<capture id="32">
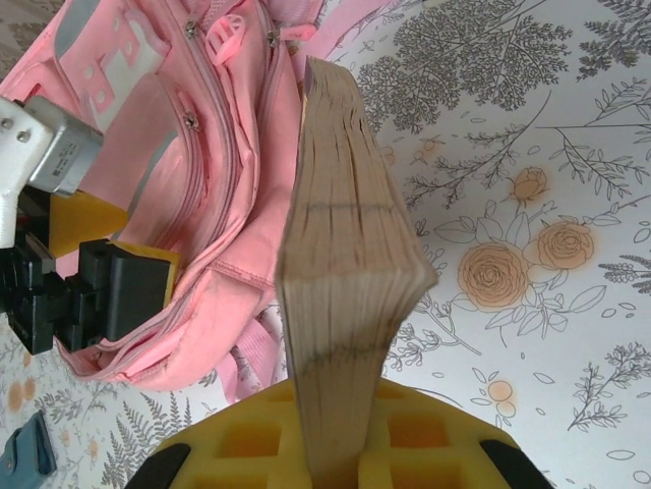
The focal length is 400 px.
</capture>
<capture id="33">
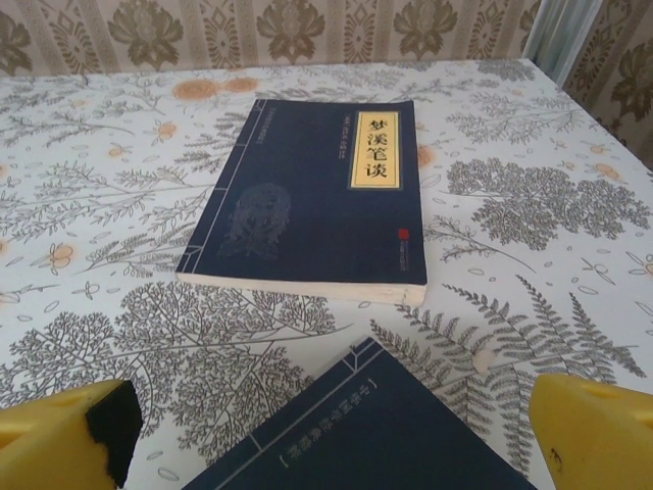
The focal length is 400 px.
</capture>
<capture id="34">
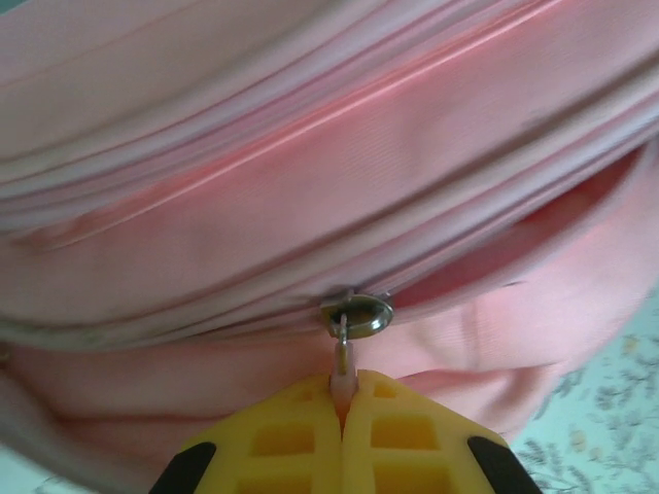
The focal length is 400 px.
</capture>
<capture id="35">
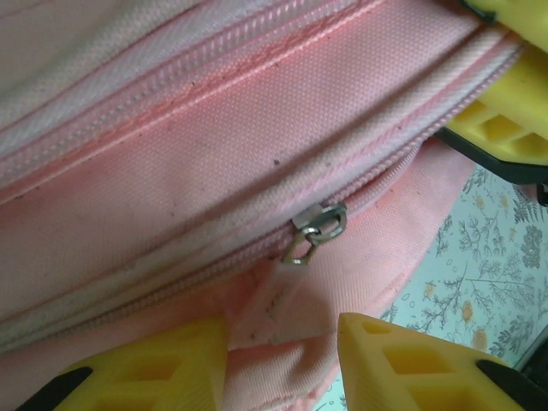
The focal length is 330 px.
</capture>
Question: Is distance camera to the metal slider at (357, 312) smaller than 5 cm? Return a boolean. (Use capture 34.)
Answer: false

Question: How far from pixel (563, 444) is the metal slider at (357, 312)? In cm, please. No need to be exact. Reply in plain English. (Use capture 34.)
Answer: The Euclidean distance from the metal slider at (357, 312) to pixel (563, 444) measures 26 cm.

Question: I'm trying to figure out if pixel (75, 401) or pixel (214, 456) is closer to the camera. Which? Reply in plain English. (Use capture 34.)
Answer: Weighing pixel (75, 401) against pixel (214, 456) for camera distance, the nearer is pixel (214, 456).

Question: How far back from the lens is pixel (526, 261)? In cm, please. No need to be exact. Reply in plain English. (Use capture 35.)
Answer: Measured from the camera, pixel (526, 261) is 44 cm away.

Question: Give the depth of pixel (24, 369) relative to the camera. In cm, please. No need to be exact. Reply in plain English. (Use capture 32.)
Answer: The distance between the camera and pixel (24, 369) comes out to 52 cm.

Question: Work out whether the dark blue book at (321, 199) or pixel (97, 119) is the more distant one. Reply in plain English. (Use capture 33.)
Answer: Comparing pixel (97, 119) and the dark blue book at (321, 199), the more distant object is pixel (97, 119).

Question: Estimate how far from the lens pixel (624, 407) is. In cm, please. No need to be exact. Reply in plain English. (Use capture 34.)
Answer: From where the picture was taken, pixel (624, 407) is about 29 cm away.

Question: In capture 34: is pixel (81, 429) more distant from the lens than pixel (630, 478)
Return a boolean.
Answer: false

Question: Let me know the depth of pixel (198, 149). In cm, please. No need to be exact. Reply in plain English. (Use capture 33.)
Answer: The distance between the lens and pixel (198, 149) is 30 cm.

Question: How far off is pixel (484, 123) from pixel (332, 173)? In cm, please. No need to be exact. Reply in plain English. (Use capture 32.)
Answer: The straight-line distance between pixel (332, 173) and pixel (484, 123) is 21 cm.

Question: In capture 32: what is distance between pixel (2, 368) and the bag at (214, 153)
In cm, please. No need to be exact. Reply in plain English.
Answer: The actual distance between pixel (2, 368) and the bag at (214, 153) is close to 51 cm.

